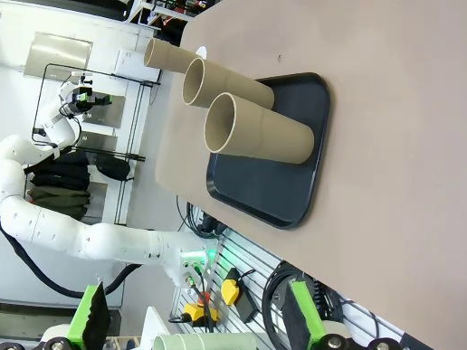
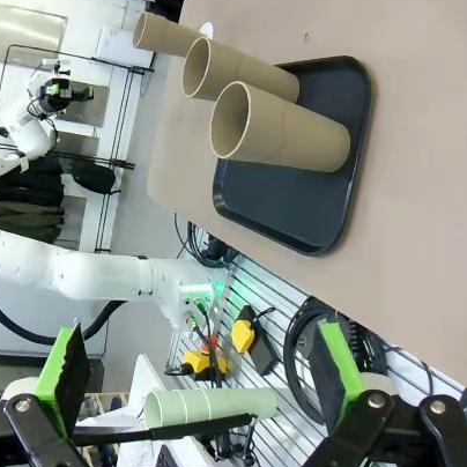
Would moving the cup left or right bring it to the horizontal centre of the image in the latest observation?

right

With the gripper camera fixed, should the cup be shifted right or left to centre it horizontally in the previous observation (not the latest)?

right

